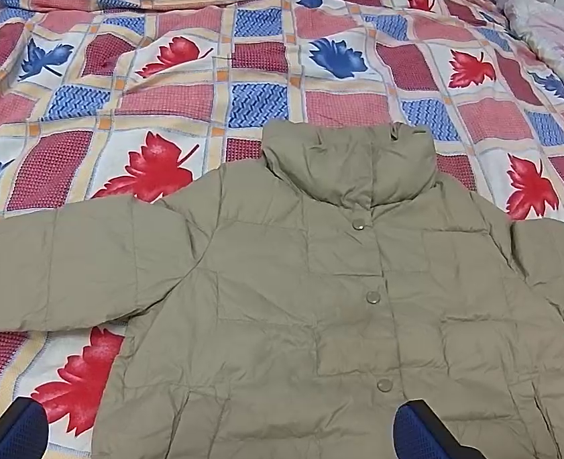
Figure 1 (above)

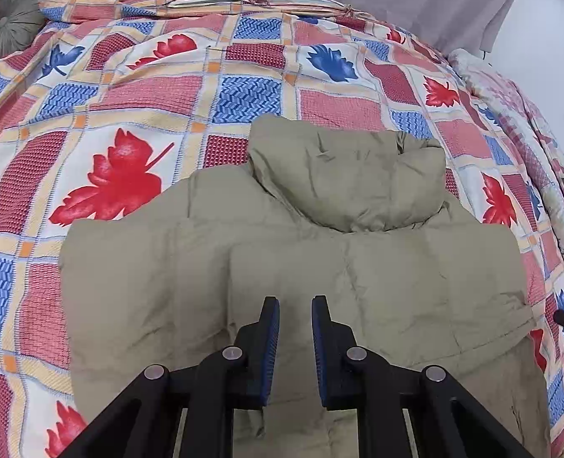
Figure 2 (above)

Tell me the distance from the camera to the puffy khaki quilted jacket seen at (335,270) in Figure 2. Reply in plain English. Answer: The distance between the lens and the puffy khaki quilted jacket seen at (335,270) in Figure 2 is 8 in.
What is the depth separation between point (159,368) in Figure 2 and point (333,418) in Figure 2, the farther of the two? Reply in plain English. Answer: Along the optical axis, point (333,418) in Figure 2 is offset behind point (159,368) in Figure 2 by 4 in.
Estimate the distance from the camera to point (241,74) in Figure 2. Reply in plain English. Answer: Looking through the camera, point (241,74) in Figure 2 is about 13 in away.
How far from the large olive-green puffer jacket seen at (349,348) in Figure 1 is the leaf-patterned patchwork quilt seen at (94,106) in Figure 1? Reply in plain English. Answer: The leaf-patterned patchwork quilt seen at (94,106) in Figure 1 and the large olive-green puffer jacket seen at (349,348) in Figure 1 are 21 in apart.
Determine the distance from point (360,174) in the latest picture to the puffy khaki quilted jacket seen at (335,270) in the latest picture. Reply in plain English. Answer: The distance from point (360,174) in the latest picture to the puffy khaki quilted jacket seen at (335,270) in the latest picture is 4 in.
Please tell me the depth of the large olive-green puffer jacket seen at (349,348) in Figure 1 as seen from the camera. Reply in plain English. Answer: The camera is separated from the large olive-green puffer jacket seen at (349,348) in Figure 1 by 16 in.
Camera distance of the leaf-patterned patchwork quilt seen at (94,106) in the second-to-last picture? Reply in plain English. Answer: Relative to the camera, the leaf-patterned patchwork quilt seen at (94,106) in the second-to-last picture sits at a depth of 24 in.
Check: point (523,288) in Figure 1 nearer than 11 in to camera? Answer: no
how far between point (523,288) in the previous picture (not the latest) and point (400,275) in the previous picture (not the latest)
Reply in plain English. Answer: Point (400,275) in the previous picture (not the latest) lies at a distance from point (523,288) in the previous picture (not the latest) of about 7 in.
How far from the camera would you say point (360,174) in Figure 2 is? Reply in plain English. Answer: Point (360,174) in Figure 2 lies at roughly 10 in from the camera.
